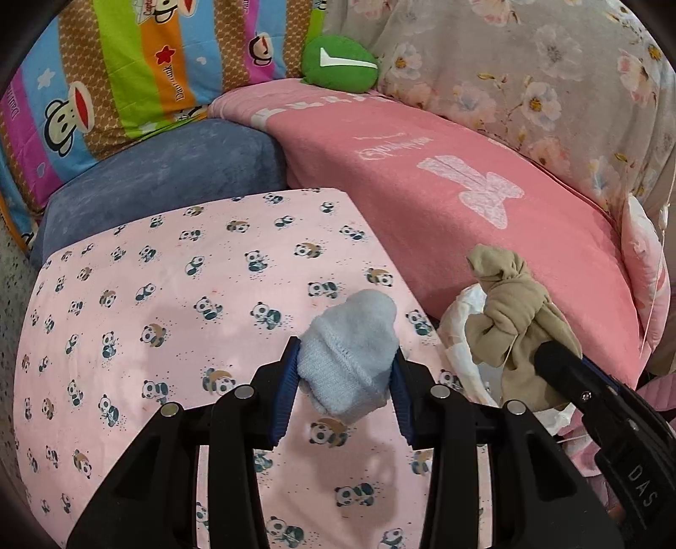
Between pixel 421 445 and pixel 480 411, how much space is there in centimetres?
2.2

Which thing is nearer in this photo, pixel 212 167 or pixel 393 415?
pixel 393 415

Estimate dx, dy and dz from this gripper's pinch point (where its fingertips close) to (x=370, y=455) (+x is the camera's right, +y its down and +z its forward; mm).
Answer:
(24, 128, 66)

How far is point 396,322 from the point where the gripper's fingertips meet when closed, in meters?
0.175

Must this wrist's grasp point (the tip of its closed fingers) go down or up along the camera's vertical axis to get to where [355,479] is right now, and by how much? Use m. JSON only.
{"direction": "down", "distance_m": 0.146}

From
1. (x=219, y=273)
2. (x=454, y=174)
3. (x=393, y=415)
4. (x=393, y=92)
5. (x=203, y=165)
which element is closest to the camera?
(x=393, y=415)

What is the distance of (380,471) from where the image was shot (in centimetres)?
18.6

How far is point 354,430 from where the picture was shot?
21.1 centimetres

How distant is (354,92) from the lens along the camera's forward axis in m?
0.944

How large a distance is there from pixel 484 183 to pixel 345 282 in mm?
415

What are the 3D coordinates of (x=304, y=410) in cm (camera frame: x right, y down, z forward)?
(-3.7, 12.4, 21.7)

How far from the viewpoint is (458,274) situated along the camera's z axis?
1.426 feet

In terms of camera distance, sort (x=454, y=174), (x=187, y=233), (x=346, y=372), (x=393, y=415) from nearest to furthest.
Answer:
(x=346, y=372)
(x=393, y=415)
(x=187, y=233)
(x=454, y=174)

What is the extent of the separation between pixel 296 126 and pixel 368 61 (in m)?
0.706

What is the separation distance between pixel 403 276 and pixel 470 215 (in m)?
0.191

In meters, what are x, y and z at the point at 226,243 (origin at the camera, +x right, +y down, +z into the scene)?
(-0.165, -0.048, 0.336)

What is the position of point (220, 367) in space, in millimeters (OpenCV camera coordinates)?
(-125, 91, 230)

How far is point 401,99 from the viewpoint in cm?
94.9

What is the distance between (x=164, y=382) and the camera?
205mm

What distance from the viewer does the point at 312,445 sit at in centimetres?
19.7

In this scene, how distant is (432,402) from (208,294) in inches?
11.15

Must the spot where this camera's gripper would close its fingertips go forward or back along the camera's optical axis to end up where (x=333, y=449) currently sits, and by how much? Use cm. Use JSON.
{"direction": "forward", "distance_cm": 6.7}

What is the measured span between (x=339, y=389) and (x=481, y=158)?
0.732m

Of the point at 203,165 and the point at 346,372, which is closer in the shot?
the point at 346,372

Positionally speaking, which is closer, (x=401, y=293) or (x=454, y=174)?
(x=401, y=293)

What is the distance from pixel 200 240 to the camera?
332 mm

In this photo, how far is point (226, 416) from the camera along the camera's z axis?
0.212 ft
